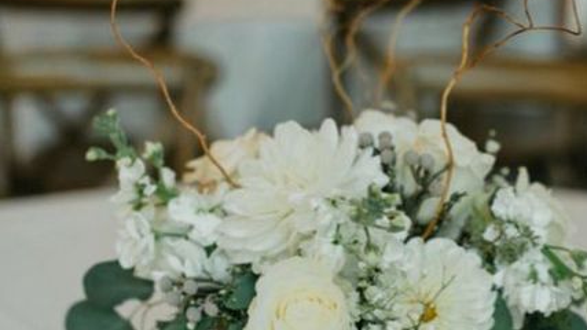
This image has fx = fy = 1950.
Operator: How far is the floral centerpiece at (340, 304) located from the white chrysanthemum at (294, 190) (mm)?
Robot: about 87 millimetres
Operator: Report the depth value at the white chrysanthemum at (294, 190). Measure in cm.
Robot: about 117.3 centimetres
